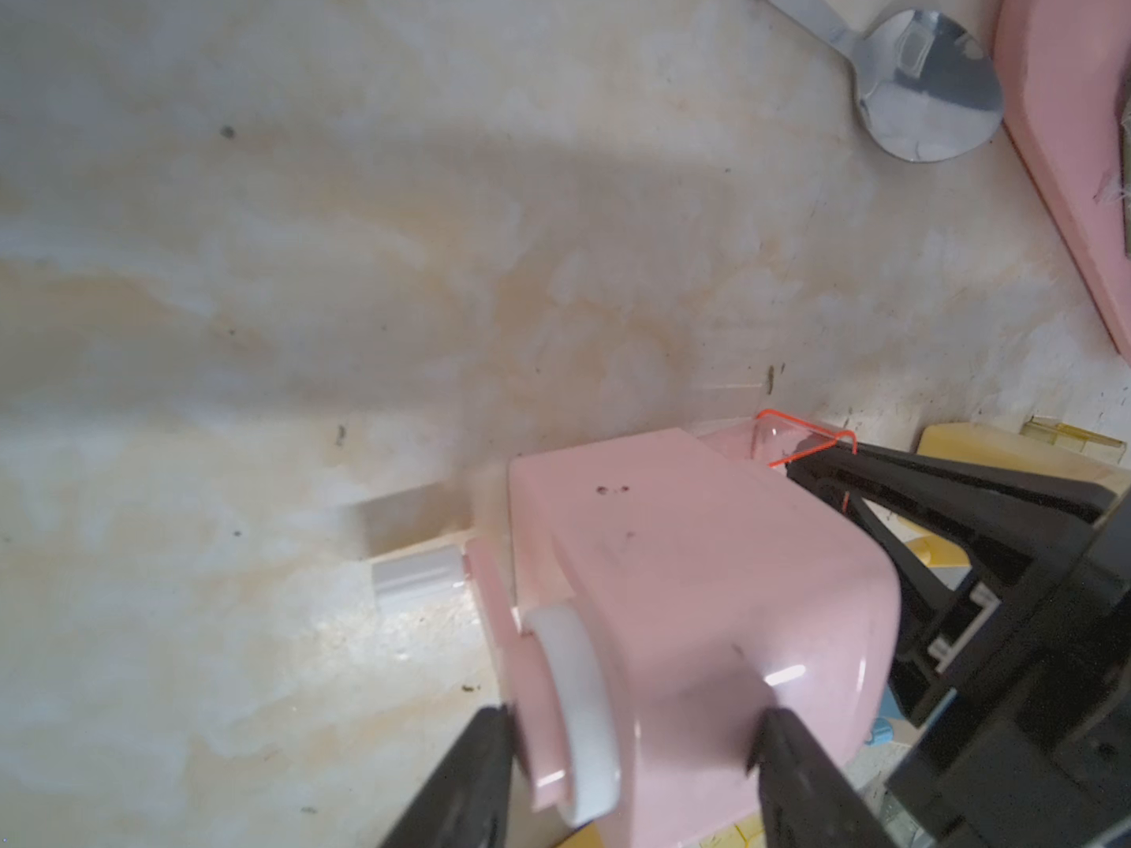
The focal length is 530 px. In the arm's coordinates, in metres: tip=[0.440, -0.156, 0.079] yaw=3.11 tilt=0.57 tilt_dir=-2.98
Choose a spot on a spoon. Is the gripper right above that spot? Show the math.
Spoon: pixel (925, 74)
Going straight down, the gripper lands at: (611, 710)
Gap right in the image ≈ 0.137 m
Gap up in the image ≈ 0.111 m
Image right, in the arm's axes = (cos(yaw), sin(yaw)) = (cos(3.11), sin(3.11)) = (-1.000, 0.032)
Image up, in the arm's axes = (-sin(yaw), cos(yaw)) = (-0.032, -1.000)
Move = gap right × image right + gap up × image up = 0.137 × (-1.000, 0.032) + 0.111 × (-0.032, -1.000) = (-0.141, -0.107) m
Target = tip + move = (0.440, -0.156) + (-0.141, -0.107) = (0.299, -0.263) m
Length of the move = √((-0.141)² + (-0.107)²) = 0.177 m
Lined up (within 0.02 m)? 0.177 ≥ 0.02, so no
